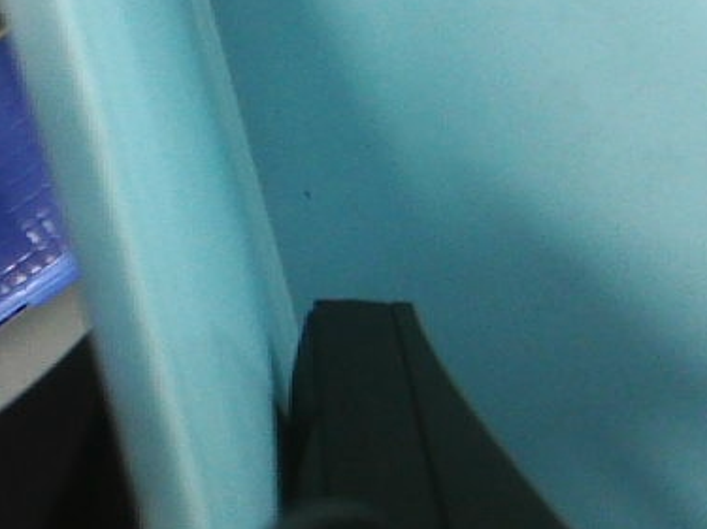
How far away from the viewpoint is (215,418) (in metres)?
0.076

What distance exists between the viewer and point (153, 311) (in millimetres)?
72

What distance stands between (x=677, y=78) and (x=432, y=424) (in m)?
0.098

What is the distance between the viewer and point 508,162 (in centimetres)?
15.9

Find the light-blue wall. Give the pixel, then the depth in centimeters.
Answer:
(89, 130), 7.2 centimeters

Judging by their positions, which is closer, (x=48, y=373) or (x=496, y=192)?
(x=48, y=373)

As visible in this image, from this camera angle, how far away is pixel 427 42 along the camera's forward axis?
15.3 cm

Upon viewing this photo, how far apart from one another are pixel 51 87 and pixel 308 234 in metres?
0.093

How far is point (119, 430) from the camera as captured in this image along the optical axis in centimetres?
7.5

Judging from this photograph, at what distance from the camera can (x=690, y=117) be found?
163mm

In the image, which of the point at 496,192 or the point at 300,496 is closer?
the point at 300,496

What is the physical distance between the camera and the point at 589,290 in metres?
0.164

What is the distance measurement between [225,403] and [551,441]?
0.100 metres

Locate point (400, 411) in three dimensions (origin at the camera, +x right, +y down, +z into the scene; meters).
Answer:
(0.004, 0.014, 0.091)

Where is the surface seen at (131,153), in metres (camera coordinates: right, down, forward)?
(-0.019, -0.009, 0.078)

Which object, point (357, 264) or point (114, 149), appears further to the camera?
point (357, 264)

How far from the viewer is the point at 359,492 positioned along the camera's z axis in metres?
0.079

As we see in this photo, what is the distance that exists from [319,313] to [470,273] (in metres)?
0.057
